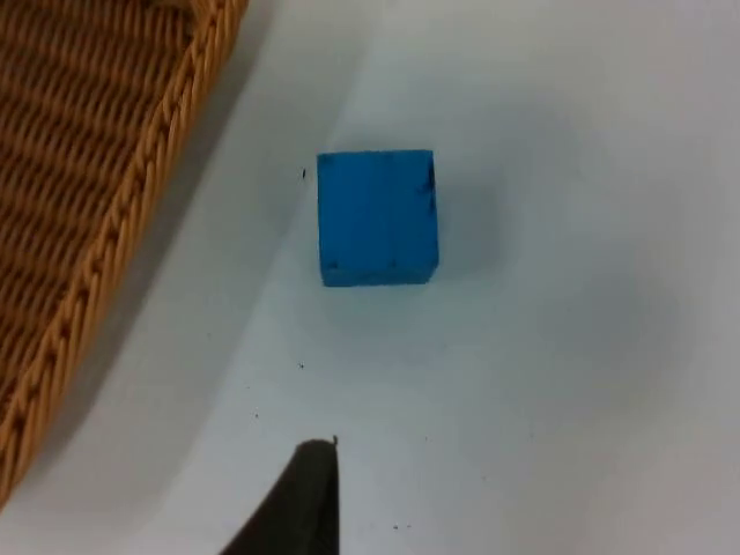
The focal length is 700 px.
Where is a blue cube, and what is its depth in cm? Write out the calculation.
Pixel: (376, 195)
Edge pixels: (374, 151), (380, 283)
Apparent size = √((380 − 374)² + (283 − 151)²) = 132 px
True size ≈ 5.7 cm
Depth = focal length × true size ÷ apparent size = 700 × 5.7 ÷ 132 = 30.2 cm
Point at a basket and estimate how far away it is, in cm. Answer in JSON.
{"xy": [106, 80], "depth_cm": 33.8}
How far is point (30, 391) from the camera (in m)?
0.26
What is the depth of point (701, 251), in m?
0.34
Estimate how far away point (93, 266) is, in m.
0.27
